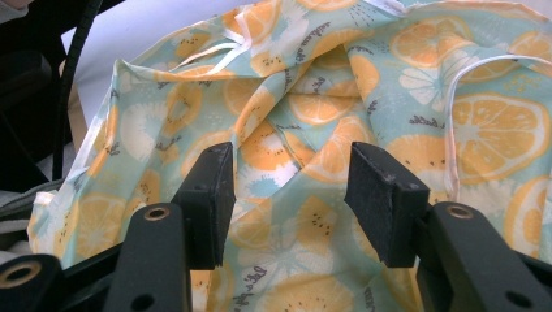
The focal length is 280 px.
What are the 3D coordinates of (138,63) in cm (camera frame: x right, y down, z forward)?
(-10.6, -7.2, 21.7)

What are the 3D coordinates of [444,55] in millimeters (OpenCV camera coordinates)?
(93, -55, 154)

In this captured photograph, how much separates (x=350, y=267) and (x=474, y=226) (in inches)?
2.82

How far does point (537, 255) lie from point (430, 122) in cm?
6.2

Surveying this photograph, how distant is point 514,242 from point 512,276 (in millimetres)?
57

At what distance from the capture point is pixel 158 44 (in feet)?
0.730

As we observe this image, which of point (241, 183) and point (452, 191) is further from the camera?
point (241, 183)

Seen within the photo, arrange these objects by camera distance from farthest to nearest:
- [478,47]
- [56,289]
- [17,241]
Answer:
1. [17,241]
2. [478,47]
3. [56,289]

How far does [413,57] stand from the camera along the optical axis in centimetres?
16.5

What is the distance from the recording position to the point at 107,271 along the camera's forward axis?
2.58 inches

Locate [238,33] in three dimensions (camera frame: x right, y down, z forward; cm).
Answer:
(-2.9, -9.6, 22.1)

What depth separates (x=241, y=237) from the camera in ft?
0.403

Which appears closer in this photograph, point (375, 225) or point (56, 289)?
point (56, 289)

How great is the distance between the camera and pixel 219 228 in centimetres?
7.8

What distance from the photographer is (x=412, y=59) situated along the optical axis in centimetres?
16.5

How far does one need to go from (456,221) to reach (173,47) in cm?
22.8

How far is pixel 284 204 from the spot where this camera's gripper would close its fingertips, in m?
0.018

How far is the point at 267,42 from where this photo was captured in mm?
193

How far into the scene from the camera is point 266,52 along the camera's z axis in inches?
7.56

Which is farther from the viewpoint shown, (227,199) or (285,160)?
(285,160)

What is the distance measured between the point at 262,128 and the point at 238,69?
0.141ft

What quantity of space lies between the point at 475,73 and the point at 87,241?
0.208 metres

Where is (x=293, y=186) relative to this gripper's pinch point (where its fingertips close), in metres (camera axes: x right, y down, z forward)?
(-0.001, 0.007, 0.009)

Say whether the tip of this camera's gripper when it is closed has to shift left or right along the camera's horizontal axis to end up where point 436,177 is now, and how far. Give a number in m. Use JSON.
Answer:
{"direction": "right", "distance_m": 0.054}

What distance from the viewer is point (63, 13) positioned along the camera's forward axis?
389 mm

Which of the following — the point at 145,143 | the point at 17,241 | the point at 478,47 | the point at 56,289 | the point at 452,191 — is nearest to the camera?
the point at 56,289

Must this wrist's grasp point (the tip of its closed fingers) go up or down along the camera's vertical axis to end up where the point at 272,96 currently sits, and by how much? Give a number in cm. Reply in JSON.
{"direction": "up", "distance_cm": 4.6}
